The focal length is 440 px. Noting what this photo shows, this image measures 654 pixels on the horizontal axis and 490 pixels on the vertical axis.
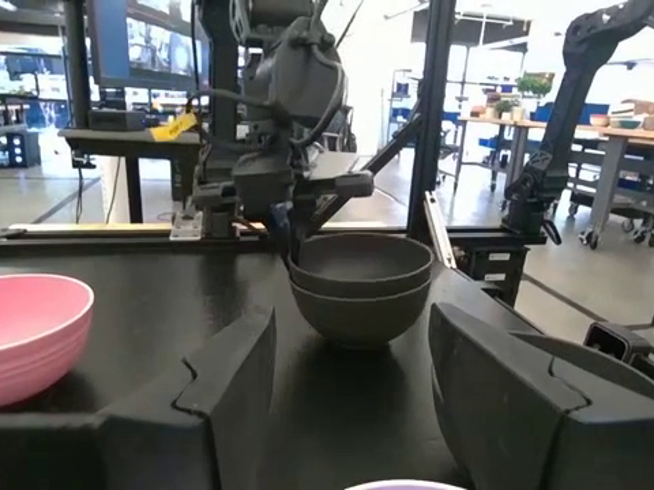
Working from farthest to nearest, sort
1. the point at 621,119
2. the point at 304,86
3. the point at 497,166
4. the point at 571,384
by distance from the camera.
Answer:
1. the point at 497,166
2. the point at 621,119
3. the point at 304,86
4. the point at 571,384

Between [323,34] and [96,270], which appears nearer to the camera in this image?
[323,34]

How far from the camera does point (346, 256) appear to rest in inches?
20.05

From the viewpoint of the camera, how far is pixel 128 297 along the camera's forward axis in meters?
0.56

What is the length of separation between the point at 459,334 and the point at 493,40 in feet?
19.34

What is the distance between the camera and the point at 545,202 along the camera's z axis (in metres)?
0.89

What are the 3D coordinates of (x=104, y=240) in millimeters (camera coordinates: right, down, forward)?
(-379, -8, 737)

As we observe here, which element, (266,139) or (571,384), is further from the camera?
(266,139)

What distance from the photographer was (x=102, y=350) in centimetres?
44.0

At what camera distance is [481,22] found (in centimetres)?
510.5

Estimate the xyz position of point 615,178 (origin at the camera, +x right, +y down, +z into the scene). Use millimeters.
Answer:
(2601, -596, 4040)

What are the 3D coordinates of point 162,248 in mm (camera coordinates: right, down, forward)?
(-277, 6, 737)

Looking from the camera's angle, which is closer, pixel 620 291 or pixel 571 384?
pixel 571 384

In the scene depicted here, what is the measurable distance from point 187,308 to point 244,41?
317mm

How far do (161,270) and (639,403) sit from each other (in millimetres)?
658

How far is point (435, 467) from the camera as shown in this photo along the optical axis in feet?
1.05

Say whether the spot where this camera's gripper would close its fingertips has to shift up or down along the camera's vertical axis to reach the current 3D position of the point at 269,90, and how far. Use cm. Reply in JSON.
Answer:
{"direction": "up", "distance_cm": 14.3}

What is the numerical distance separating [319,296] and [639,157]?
467.1cm

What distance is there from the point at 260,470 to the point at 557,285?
3395 mm

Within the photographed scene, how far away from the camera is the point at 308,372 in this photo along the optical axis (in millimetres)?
424

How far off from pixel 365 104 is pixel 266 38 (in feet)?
15.17

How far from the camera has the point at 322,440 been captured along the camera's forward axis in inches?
13.38

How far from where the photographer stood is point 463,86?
5069 mm

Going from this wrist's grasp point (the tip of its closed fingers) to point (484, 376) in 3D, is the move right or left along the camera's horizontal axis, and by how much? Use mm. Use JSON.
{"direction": "right", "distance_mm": 21}

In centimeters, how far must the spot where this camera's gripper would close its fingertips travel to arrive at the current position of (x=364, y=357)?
36.1

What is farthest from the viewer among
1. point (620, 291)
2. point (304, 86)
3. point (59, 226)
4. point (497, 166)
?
point (497, 166)

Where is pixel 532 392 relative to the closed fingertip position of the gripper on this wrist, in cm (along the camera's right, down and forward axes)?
(2.3, 0.2, -4.4)
